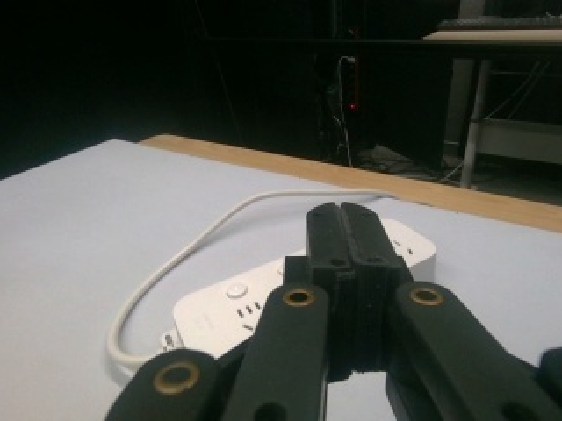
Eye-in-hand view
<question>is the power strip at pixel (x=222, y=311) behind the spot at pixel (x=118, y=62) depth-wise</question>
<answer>No</answer>
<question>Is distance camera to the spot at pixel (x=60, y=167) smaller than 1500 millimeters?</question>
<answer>Yes</answer>
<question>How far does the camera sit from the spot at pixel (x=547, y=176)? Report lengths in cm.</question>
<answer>178.7 centimeters</answer>
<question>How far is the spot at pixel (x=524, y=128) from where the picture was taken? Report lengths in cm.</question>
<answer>148.6 centimeters</answer>
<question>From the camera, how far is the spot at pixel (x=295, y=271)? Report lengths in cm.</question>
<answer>8.9 centimeters</answer>
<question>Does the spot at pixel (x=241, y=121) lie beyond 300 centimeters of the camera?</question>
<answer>No</answer>
